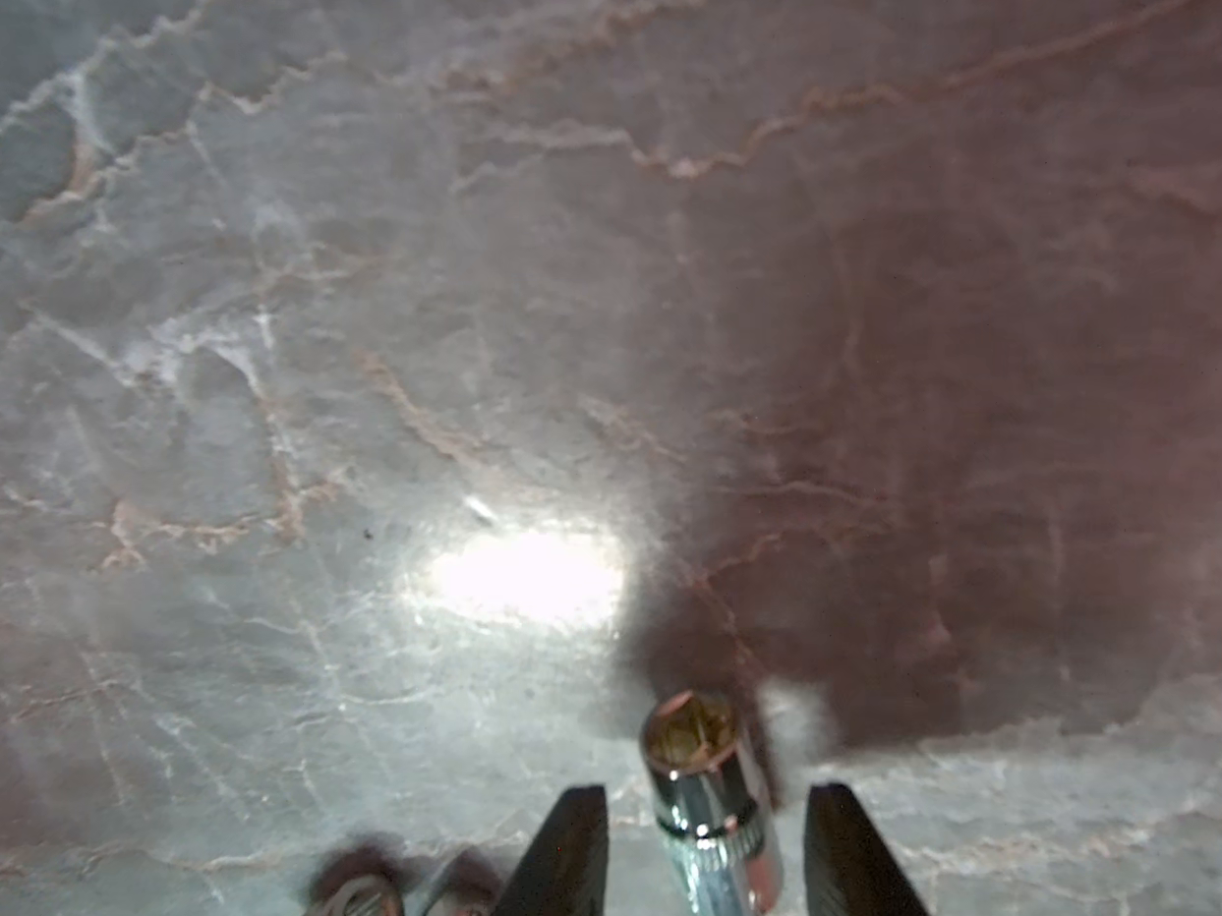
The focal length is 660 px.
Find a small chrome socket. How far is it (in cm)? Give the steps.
Location: (698, 754)
Edge pixels: (657, 826), (768, 794)
Span in pixels = sqrt((768 - 657)**2 + (826 - 794)**2) = 116 px
Physical span ~ 1.6 cm
Distance = focal length * physical span / span in pixels = 660 * 1.6 / 116 = 9.1 cm
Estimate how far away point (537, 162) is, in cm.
7.9
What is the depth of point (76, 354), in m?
0.095
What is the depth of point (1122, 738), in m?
0.097
